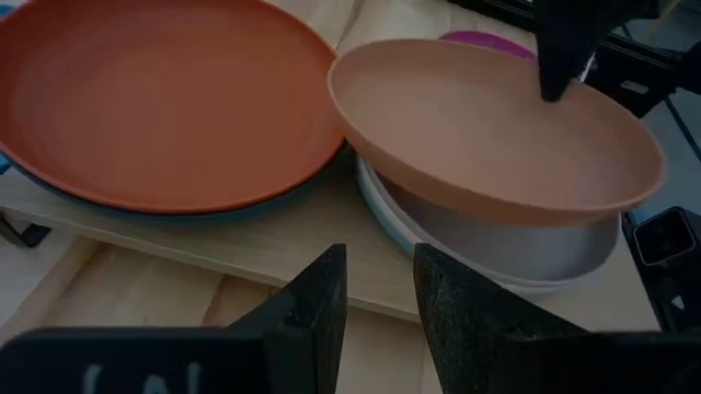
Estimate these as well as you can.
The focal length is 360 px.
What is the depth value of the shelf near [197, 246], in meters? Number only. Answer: 0.191
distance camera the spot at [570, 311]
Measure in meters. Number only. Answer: 0.225
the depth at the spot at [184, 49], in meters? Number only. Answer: 0.250
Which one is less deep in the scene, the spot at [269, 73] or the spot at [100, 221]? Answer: spot at [100, 221]
